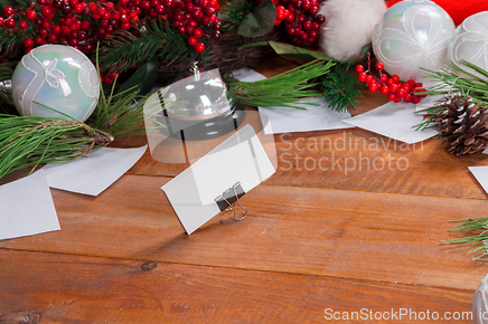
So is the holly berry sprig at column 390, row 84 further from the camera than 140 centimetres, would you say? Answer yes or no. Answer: no
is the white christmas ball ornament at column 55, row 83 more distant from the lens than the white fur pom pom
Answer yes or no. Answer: no
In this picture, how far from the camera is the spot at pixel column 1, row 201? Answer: Roughly 58.8 centimetres.
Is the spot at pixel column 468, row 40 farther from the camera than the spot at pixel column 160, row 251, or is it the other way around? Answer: The spot at pixel column 468, row 40, I'd say.
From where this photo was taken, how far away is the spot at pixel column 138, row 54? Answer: Somewhere near 69.0 centimetres.
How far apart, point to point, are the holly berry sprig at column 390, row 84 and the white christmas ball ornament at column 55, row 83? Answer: I get 32.6 centimetres.
